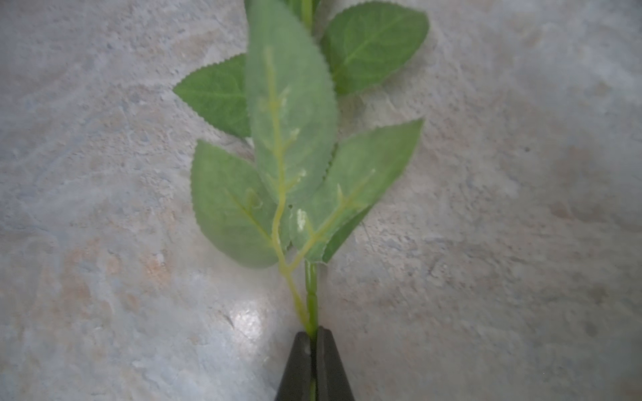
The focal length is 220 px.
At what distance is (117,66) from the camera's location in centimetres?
11.4

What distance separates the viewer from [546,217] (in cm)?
9.8

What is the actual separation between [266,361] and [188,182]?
0.086 metres

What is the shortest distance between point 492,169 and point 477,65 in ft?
0.147

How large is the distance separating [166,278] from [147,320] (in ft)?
0.067

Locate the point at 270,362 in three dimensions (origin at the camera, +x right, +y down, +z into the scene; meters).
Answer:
(-0.020, 0.066, 0.102)

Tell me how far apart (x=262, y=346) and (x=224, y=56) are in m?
0.130

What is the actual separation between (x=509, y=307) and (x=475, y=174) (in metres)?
0.056

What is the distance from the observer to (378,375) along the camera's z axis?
0.099 m

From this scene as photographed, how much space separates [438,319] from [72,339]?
6.85 inches

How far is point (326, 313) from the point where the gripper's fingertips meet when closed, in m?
0.010

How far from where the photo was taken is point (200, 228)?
105 millimetres

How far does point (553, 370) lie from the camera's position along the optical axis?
9.5 cm

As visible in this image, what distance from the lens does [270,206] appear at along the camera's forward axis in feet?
0.303

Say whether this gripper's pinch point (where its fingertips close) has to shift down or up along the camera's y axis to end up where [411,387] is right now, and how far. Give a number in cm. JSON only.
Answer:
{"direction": "down", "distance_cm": 2.3}

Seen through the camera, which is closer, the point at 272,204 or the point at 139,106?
the point at 272,204

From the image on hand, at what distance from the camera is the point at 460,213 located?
10.0 cm

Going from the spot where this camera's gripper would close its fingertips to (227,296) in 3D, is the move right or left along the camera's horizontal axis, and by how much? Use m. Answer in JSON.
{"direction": "left", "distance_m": 0.041}

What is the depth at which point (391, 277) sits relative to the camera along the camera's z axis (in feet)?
0.329

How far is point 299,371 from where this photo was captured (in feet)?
0.228

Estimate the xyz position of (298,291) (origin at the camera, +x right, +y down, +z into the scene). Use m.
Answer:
(-0.007, 0.036, 0.102)

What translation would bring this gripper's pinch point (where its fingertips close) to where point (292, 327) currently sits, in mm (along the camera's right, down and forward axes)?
(-10, 0, 7)

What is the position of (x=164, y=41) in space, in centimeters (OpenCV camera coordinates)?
(-7.5, -7.8, 11.3)
